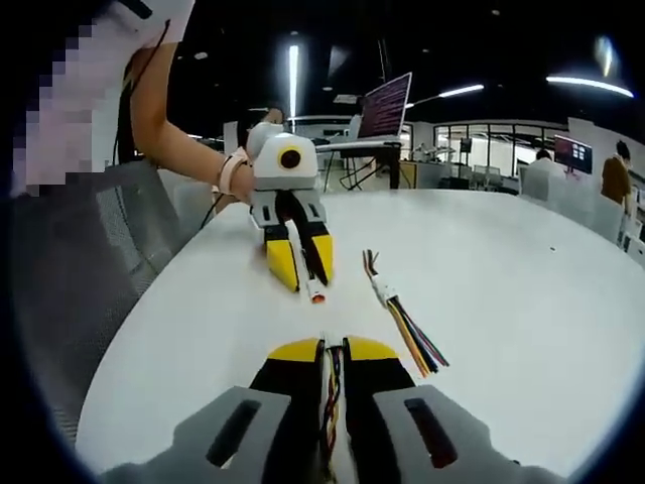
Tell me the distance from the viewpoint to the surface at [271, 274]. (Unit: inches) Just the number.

8.2

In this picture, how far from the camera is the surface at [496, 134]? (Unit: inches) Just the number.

147.5

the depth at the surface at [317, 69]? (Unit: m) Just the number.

2.960

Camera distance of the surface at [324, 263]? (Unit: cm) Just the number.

19.3

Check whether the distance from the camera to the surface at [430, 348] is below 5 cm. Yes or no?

No

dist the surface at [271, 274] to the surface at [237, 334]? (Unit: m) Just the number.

0.083

